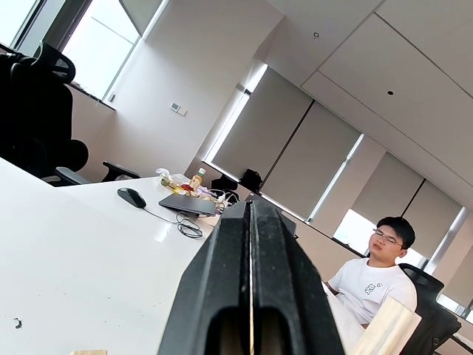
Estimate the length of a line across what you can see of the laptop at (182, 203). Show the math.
Real span: about 23.5 cm
Edges: (162, 199), (215, 211)
Span in the image = sqrt((215 - 162)^2 + (211 - 199)^2) = 54 px
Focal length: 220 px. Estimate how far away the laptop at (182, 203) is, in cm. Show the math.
Depth = focal length * real span / span in the image = 220 * 23.5 / 54 = 95.7 cm
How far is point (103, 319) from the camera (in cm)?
30.1
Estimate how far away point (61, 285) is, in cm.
31.3
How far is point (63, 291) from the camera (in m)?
0.304
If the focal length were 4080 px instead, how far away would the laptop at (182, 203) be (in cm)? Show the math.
Depth = focal length * real span / span in the image = 4080 * 23.5 / 54 = 1775.6 cm
